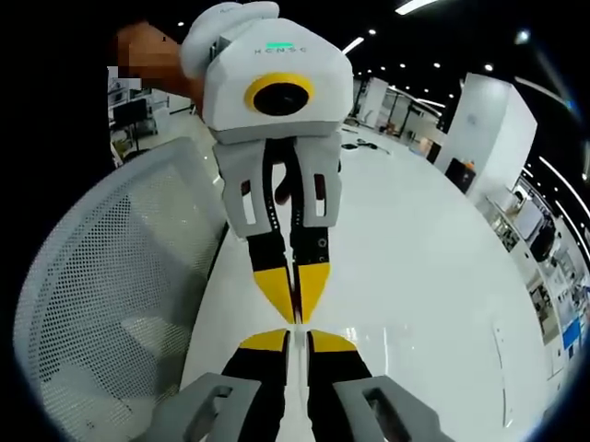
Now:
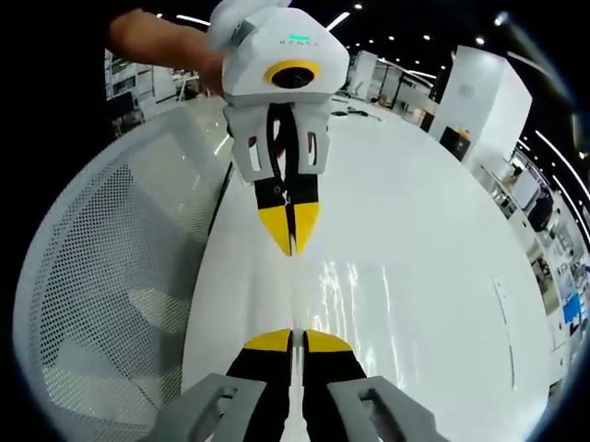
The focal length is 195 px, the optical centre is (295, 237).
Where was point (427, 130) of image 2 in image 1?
[433, 161]
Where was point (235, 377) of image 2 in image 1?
on the gripper
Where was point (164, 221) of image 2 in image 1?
[164, 256]
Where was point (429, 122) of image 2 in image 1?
[435, 152]
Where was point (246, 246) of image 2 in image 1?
[245, 290]
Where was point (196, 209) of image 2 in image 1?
[198, 244]
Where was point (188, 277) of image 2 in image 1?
[186, 315]
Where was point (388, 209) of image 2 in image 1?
[391, 254]
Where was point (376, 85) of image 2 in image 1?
[385, 113]
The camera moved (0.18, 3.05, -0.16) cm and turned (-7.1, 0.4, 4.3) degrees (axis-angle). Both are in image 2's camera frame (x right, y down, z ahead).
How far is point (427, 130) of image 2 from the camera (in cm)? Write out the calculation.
Same point in image 1: (433, 161)
Lens distortion: too large to triangulate
Depth ≈ 222.3 cm
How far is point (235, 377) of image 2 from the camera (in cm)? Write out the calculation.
Same point in image 1: it moves with the camera, so can't triangulate
Depth ≈ 5.9 cm
